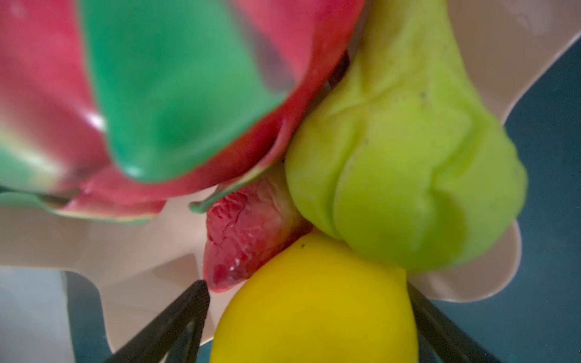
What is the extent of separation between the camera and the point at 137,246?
127mm

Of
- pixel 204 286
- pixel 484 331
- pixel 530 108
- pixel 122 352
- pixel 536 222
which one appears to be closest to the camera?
pixel 122 352

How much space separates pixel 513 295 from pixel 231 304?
0.698 ft

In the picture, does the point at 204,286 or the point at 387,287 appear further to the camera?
the point at 204,286

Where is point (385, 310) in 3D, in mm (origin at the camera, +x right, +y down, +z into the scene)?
(26, 37, 60)

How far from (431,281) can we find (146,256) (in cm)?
15.6

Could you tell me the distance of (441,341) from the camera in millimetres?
64

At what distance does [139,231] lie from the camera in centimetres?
12.9

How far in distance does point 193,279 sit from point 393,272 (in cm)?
12.0

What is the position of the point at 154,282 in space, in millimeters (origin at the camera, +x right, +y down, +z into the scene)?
(-88, 61, 124)

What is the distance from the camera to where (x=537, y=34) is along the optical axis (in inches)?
2.43

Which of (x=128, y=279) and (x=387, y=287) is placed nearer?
(x=387, y=287)

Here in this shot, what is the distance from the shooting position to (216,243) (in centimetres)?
8.5

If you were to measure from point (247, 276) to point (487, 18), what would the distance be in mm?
123

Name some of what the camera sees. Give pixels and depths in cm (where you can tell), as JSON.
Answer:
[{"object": "green pear", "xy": [408, 172]}, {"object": "strawberry", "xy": [245, 239], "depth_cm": 8.2}, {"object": "lemon", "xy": [314, 314]}]

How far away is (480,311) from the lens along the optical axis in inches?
6.50

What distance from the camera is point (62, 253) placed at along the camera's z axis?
112 millimetres

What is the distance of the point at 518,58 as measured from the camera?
2.59 inches
